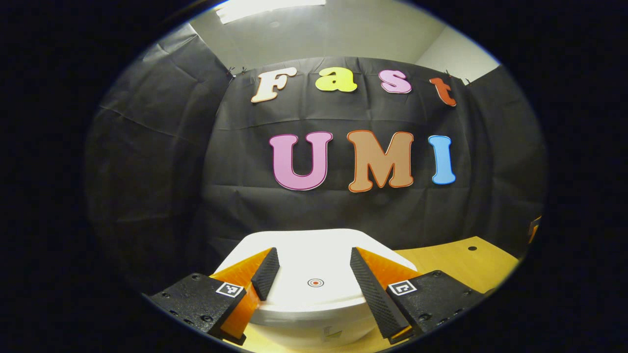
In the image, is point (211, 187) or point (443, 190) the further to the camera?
point (211, 187)

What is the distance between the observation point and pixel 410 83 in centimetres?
59.6

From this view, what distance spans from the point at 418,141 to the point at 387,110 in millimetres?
233

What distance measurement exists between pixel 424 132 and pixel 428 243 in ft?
2.19

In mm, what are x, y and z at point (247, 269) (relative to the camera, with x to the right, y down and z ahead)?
(-54, 84, 97)

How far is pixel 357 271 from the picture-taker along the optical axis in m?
0.11

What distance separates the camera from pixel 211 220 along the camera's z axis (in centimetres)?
72.6

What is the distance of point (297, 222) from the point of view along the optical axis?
70.0 cm

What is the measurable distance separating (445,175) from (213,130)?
1.31 metres

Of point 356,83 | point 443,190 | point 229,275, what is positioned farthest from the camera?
point 356,83

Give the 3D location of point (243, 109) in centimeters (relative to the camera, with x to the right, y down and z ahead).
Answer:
(-40.6, -44.7, 74.1)

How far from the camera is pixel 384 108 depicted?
2.101ft

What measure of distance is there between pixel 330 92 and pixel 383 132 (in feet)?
1.16

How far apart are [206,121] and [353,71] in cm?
88.2

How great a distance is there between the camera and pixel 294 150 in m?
0.70

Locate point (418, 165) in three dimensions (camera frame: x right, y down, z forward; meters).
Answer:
(0.510, -0.066, 0.632)

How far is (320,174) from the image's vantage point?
68.2 cm

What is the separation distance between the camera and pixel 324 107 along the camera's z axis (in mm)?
682

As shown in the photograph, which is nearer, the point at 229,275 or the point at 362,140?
the point at 229,275

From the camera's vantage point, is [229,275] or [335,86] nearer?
[229,275]

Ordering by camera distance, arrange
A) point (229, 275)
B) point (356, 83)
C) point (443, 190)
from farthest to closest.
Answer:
point (356, 83), point (443, 190), point (229, 275)

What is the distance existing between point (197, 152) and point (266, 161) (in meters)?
0.39

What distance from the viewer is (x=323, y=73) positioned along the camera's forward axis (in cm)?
69.2
